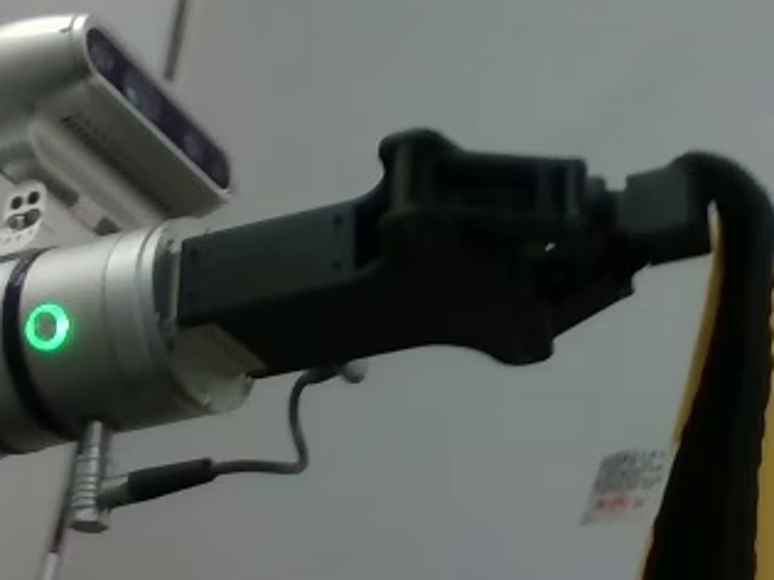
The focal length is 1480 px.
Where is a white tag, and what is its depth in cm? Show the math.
Location: (630, 485)
Endpoints: (626, 450), (629, 521)
Span in pixels = √((629 − 626)² + (521 − 450)²) = 71 px
Real span ≈ 4.1 cm
Depth = focal length × real span / span in pixels = 1480 × 4.1 / 71 = 85.5 cm
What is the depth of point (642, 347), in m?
0.887
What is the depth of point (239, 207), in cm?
81.6
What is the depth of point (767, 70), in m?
0.985
